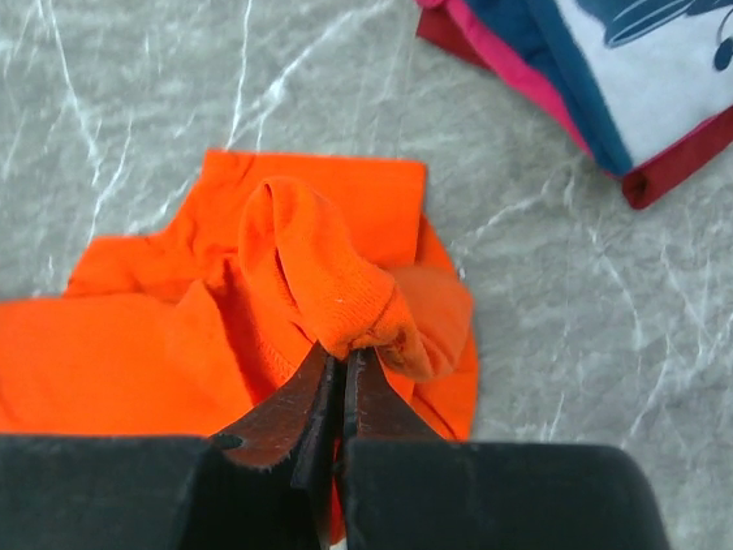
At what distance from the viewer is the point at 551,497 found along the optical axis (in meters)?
0.03

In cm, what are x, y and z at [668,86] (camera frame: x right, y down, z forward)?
(16.1, -10.0, 27.4)

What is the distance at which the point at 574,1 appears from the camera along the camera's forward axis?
27.1 cm

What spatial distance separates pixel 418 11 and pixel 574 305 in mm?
235

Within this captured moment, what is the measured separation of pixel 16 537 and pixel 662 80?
324 millimetres

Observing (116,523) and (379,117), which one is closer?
(116,523)

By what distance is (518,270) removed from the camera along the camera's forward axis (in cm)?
34.0

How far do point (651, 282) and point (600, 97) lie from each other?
13.0 centimetres

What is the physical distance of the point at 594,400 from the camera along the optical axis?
0.33 m

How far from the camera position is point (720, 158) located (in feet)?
1.13

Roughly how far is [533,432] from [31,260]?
1.194ft

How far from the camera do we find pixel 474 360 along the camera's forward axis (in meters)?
0.32

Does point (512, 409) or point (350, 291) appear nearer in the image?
point (350, 291)

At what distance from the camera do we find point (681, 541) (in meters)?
0.31

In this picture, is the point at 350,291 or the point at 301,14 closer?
the point at 350,291

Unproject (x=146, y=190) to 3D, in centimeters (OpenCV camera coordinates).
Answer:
(-15.7, -6.0, 36.3)

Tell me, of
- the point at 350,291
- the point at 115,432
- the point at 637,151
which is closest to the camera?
the point at 350,291

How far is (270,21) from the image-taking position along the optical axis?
0.38 m

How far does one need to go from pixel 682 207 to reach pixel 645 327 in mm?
85

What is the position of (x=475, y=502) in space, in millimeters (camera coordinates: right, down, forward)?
(7, 14, 31)

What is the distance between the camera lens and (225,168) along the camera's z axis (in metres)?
0.36

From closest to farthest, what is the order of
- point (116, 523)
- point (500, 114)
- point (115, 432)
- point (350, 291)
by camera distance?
point (116, 523)
point (350, 291)
point (115, 432)
point (500, 114)

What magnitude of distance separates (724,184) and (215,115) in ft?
1.16
